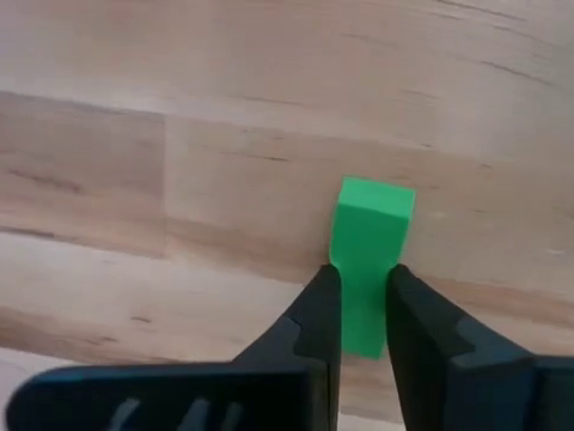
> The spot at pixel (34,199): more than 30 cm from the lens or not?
no
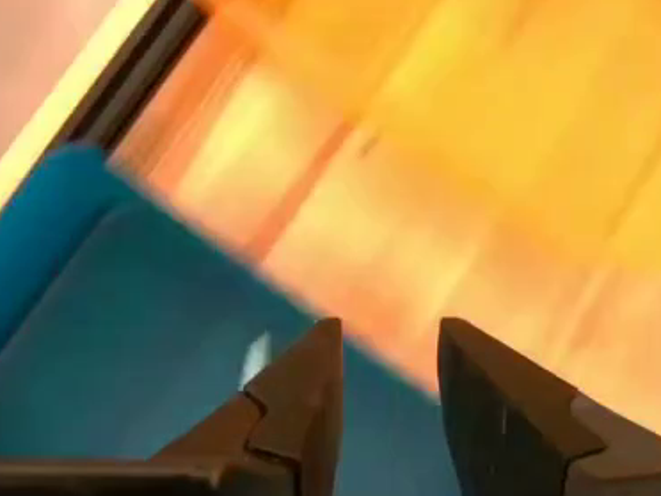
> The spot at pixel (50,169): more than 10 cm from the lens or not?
yes
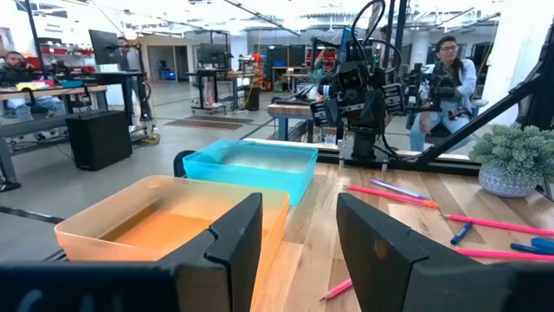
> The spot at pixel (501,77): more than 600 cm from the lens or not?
no
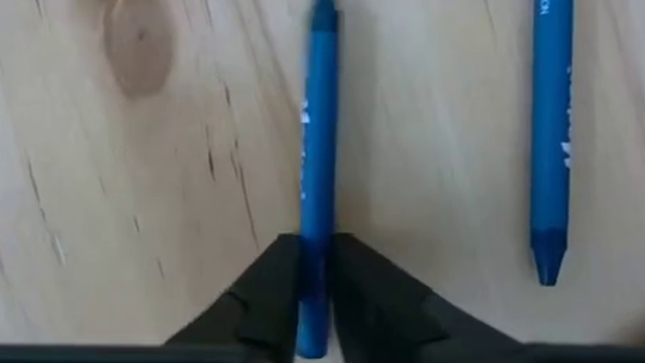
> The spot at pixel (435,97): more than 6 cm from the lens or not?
yes
